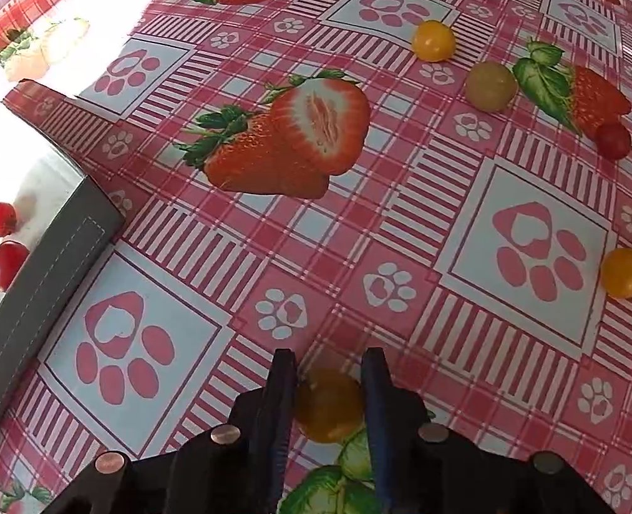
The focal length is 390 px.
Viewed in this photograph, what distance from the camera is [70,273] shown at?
0.454 ft

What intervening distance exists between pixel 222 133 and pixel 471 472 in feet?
0.553

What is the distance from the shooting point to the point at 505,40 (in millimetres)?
197

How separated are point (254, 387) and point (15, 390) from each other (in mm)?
119

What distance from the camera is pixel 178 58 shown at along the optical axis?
20.4cm

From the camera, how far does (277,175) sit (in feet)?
0.527

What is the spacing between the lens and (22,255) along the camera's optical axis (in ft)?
0.454

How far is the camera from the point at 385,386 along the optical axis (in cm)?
9.5

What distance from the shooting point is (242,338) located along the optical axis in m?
0.135

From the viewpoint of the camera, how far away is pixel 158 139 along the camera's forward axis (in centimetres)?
17.7

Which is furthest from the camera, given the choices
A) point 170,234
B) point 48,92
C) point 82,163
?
point 48,92

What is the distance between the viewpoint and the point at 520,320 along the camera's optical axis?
0.129 m

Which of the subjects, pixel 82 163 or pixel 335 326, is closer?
pixel 335 326

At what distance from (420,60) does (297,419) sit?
0.188 meters

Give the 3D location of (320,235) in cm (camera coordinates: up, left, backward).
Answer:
(0.8, -0.2, -14.9)

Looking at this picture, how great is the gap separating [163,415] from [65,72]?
25.4 cm

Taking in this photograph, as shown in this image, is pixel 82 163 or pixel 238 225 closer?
pixel 238 225

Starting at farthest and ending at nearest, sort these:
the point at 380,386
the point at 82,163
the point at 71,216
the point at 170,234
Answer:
the point at 82,163 → the point at 170,234 → the point at 71,216 → the point at 380,386

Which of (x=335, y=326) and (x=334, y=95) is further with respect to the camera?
(x=334, y=95)

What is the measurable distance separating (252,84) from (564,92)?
0.590 feet

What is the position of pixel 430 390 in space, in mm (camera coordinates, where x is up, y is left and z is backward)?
(-46, -39, -123)

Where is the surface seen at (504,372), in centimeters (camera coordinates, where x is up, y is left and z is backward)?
(-4.2, -6.8, -12.2)

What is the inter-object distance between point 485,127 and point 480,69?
0.029 metres
